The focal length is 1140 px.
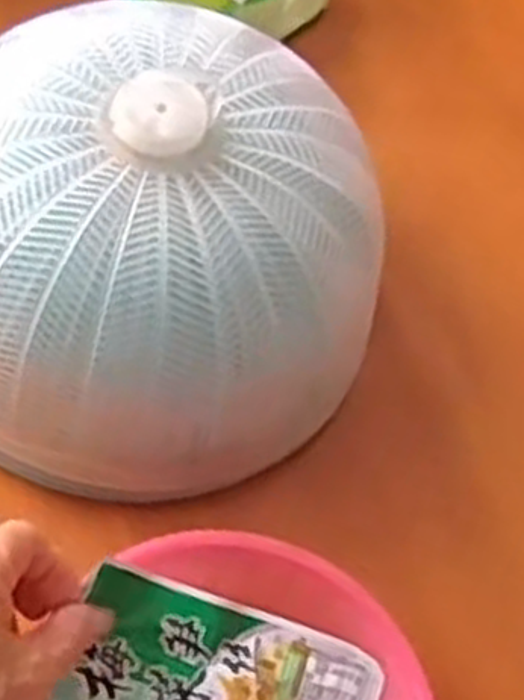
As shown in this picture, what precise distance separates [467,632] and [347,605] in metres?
0.076

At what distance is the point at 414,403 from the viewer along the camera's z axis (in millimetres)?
603

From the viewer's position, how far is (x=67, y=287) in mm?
469

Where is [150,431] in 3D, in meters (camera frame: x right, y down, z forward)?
(-0.049, 0.036, 0.503)

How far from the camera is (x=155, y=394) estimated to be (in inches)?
19.15

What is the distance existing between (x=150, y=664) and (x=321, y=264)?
18.8 centimetres

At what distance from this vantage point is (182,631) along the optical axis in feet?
1.592

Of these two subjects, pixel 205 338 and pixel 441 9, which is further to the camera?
pixel 441 9

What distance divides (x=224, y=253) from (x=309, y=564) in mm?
137

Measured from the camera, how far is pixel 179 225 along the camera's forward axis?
0.478 meters

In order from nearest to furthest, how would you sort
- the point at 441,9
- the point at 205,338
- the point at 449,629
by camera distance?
the point at 205,338 → the point at 449,629 → the point at 441,9

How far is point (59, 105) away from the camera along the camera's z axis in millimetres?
499

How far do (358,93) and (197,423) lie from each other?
0.276m

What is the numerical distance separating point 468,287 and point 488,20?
20.7 centimetres

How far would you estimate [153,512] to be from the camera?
0.550 metres

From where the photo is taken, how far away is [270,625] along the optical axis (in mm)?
504

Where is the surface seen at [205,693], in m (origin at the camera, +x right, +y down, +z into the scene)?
(-0.024, 0.144, 0.478)

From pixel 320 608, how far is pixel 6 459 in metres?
0.164

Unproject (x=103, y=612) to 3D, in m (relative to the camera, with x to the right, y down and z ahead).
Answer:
(-0.064, 0.106, 0.456)

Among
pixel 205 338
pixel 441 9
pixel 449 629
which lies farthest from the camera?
pixel 441 9

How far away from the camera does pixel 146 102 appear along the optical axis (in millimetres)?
496
